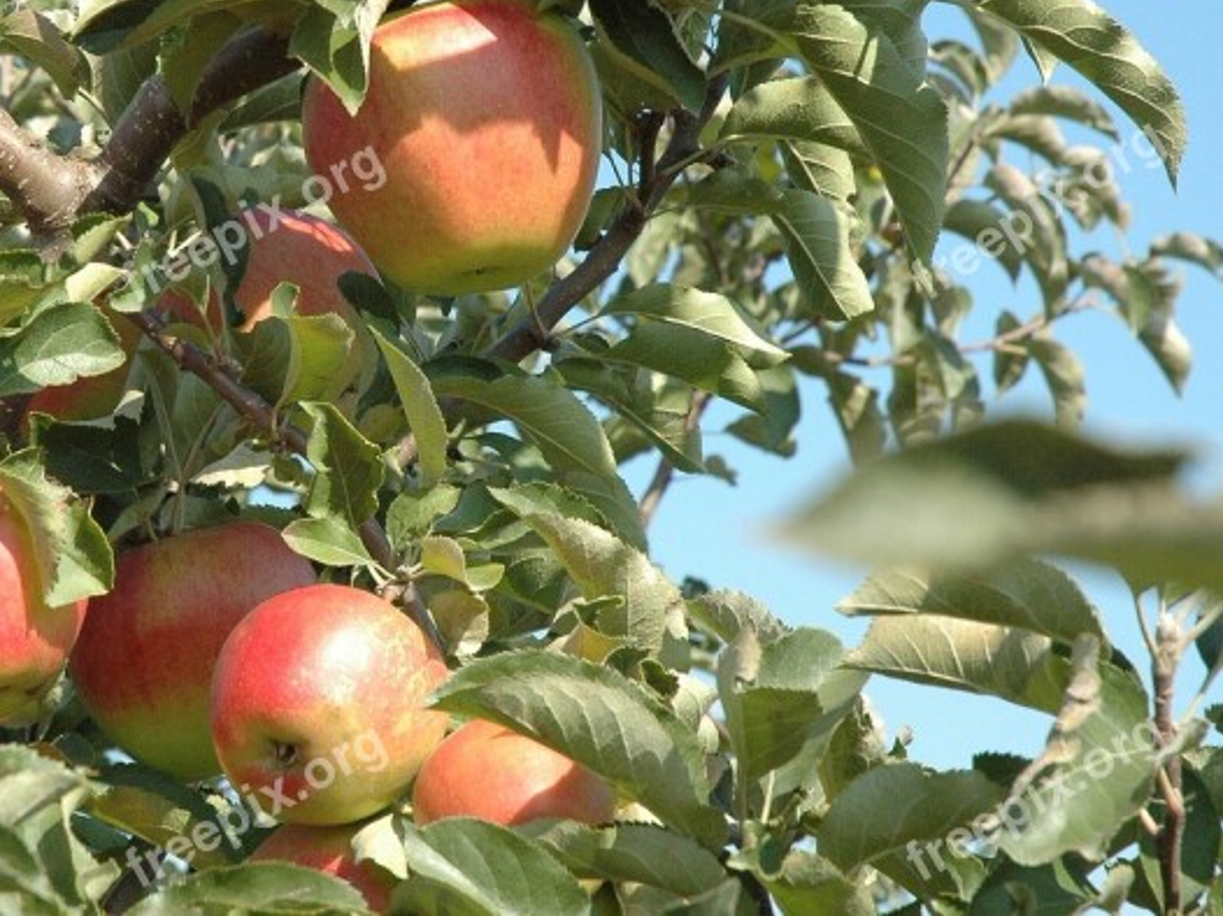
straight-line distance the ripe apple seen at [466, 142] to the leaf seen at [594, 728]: 0.189m
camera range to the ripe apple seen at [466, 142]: 0.839m
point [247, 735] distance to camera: 0.810m
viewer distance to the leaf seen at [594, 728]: 0.731m
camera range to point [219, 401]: 0.897m
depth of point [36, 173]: 0.903m
